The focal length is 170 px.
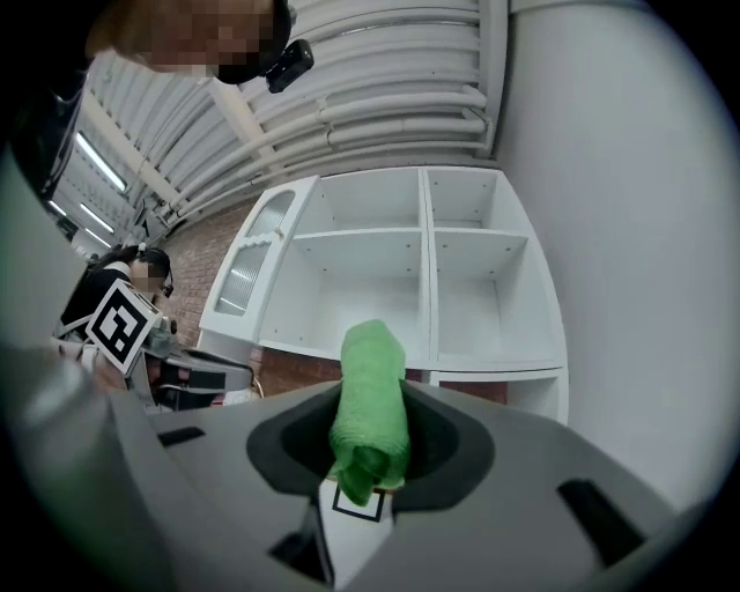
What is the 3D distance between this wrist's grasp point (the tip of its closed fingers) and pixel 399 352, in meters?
0.030

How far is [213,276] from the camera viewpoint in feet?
3.491

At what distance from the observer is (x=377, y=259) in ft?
1.841

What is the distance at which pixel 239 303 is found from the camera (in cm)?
43.9

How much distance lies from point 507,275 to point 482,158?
47.80 inches

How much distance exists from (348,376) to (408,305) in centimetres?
52.9

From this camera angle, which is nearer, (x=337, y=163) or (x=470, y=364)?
(x=470, y=364)

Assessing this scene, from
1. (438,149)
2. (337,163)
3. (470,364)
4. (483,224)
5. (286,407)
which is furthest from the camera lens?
(337,163)

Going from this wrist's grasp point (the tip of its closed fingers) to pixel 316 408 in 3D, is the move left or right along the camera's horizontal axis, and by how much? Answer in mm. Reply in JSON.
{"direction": "left", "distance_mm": 19}

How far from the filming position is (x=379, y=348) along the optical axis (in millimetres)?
103

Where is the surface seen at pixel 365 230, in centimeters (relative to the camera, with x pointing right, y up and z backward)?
(-1.7, 17.4, -45.7)

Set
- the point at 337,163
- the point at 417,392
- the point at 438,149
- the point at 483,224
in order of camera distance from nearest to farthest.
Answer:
1. the point at 417,392
2. the point at 483,224
3. the point at 438,149
4. the point at 337,163

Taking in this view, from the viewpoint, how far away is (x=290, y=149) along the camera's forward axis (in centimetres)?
100.3

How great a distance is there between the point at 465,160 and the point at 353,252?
1.273 metres

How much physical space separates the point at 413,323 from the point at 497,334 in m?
0.288

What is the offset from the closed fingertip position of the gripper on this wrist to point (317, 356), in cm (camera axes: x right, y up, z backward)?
(-10.7, -7.6, -23.7)

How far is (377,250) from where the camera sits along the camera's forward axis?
0.516 meters

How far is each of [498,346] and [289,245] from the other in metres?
0.737

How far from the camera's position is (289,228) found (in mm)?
501

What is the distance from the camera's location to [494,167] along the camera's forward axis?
0.974 metres

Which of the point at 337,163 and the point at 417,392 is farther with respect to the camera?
the point at 337,163

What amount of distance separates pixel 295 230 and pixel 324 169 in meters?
1.088

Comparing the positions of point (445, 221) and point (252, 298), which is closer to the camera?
point (252, 298)

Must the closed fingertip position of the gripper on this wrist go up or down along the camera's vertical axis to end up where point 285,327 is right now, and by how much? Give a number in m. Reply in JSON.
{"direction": "down", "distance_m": 0.047}

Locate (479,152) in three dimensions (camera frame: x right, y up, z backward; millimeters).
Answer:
(825, 1102, -992)

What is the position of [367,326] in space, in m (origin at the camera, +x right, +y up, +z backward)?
(-0.003, -0.021, -0.117)

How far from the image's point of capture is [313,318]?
2.151 ft
